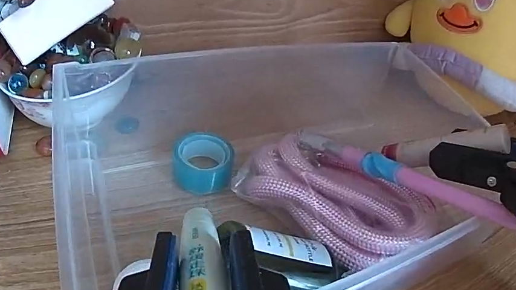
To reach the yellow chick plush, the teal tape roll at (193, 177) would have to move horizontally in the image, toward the right.
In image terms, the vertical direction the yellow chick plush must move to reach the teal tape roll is down.
